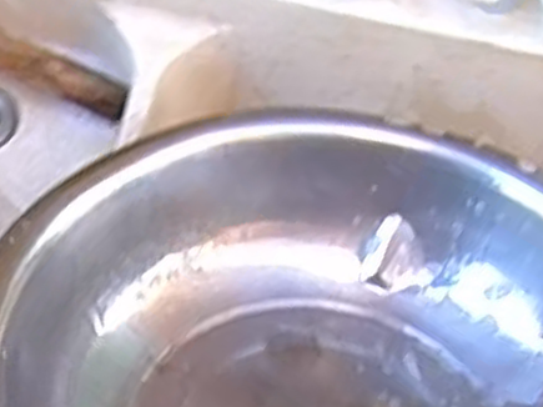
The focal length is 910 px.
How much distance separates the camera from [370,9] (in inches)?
26.67

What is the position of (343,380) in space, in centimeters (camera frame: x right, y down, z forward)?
(5.0, 12.2, 63.2)

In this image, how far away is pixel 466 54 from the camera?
69.7cm

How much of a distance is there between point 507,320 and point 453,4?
235 mm

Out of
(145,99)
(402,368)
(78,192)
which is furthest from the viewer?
(145,99)

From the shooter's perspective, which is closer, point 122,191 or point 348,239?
point 122,191

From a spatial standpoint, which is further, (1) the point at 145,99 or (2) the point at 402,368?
(1) the point at 145,99

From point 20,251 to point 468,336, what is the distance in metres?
0.324

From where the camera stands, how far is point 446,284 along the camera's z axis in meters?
0.665

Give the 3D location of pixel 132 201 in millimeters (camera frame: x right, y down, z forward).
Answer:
(-94, -1, 618)

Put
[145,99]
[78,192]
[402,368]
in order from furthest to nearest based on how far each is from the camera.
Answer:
1. [145,99]
2. [402,368]
3. [78,192]

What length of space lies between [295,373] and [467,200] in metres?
0.173

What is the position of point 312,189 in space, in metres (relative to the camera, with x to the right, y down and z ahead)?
(0.030, -0.011, 0.674)

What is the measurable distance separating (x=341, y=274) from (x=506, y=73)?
0.201m

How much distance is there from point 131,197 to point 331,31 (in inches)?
8.09

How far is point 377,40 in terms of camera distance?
0.693m

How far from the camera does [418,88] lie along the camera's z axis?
2.426 feet

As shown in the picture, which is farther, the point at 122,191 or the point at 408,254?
the point at 408,254

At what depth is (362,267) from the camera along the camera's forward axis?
0.687 meters

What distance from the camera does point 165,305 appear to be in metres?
0.653

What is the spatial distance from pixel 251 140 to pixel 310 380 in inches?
6.79

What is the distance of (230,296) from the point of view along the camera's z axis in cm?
66.9

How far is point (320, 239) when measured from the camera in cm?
68.2
